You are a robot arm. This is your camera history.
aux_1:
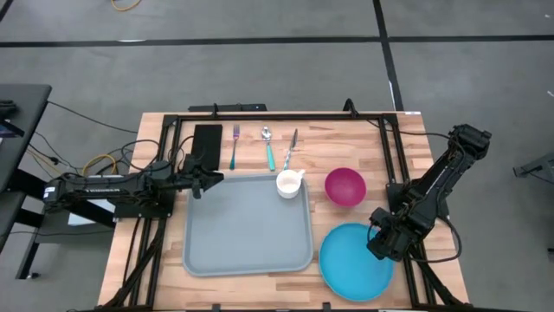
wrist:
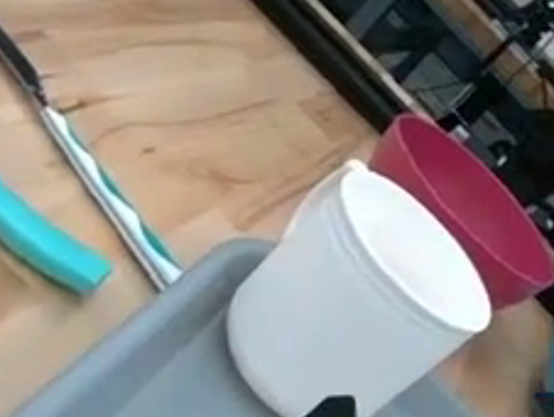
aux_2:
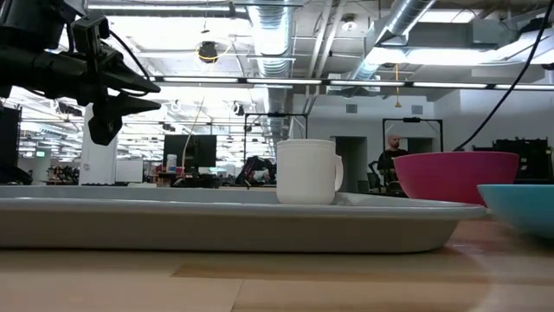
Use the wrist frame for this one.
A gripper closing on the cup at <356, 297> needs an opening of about 108 mm.
